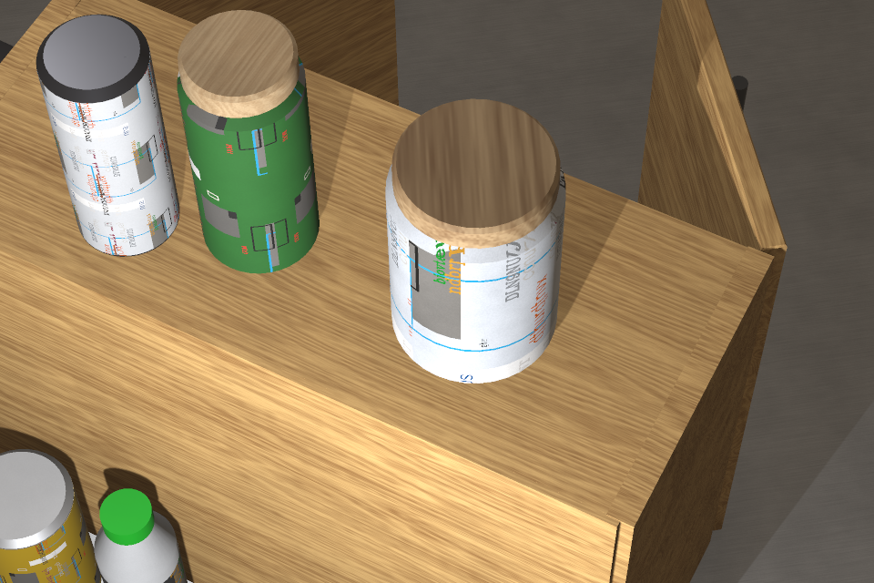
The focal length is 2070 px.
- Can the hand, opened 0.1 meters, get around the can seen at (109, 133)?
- Yes
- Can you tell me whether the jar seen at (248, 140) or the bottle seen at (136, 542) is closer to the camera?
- The jar
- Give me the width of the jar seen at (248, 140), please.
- Roughly 0.059 meters
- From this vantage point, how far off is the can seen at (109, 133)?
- Roughly 0.974 meters
